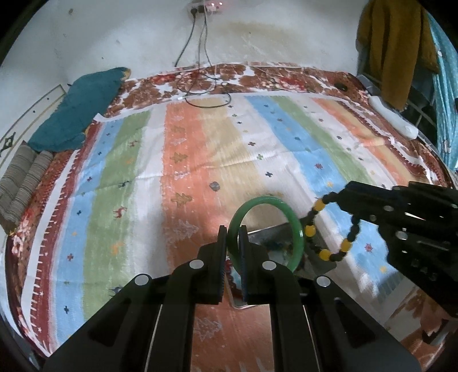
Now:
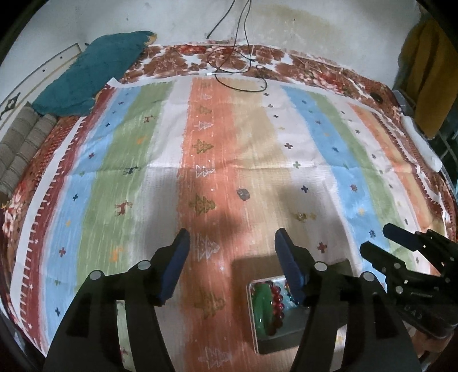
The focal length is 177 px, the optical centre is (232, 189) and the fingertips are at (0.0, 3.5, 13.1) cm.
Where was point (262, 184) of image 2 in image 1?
[231, 177]
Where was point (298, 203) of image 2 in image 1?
[264, 186]
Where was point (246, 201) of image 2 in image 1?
[218, 191]
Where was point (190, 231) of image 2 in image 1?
[173, 220]
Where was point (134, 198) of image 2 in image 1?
[128, 203]
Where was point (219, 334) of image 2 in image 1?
[207, 304]
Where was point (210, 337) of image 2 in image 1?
[199, 307]
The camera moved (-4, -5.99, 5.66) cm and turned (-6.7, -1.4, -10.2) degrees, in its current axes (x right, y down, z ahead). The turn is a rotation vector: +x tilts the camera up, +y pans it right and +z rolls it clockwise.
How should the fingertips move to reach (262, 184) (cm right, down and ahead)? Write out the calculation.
Same point in image 1: (231, 177)
Lens distortion: small
Corrected for the turn = (231, 177) rotated by (6.7, 1.4, 10.2) degrees = (239, 156)
Parallax in y = 156 - 184 = -28 px
Pixels from centre = 156 - 189 = -33 px
Depth = (focal length * move down - pixels from centre * move ahead) / parallax = (177 * (-5.99) - (-33) * 5.66) / (-28) = (-1060.23 - (-186.78)) / (-28) = -873.45 / (-28) = 31.2 cm
Right of the camera: about 5.5 cm
Down from the camera: about -0.8 cm
From the fingertips = (right, down, depth) - fingertips = (5.5, -0.8, 31.2) - (0.0, 3.5, 13.1) = (5.5, -4.3, 18.1) cm
Is that point where the fingertips would close? no
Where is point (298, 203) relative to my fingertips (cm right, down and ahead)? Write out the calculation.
Same point in image 1: (264, 186)
Lens distortion: small
Corrected for the turn = (264, 186) rotated by (6.7, 1.4, 10.2) degrees = (271, 171)
Parallax in y = 171 - 203 = -32 px
Pixels from centre = 171 - 189 = -18 px
Depth = (focal length * move down - pixels from centre * move ahead) / parallax = (177 * (-5.99) - (-18) * 5.66) / (-32) = (-1060.23 - (-101.88)) / (-32) = -958.35 / (-32) = 29.9 cm
Right of the camera: about 11.8 cm
Down from the camera: about 2.5 cm
From the fingertips = (right, down, depth) - fingertips = (11.8, 2.5, 29.9) - (0.0, 3.5, 13.1) = (11.8, -1.0, 16.8) cm
Is that point where the fingertips would close? no
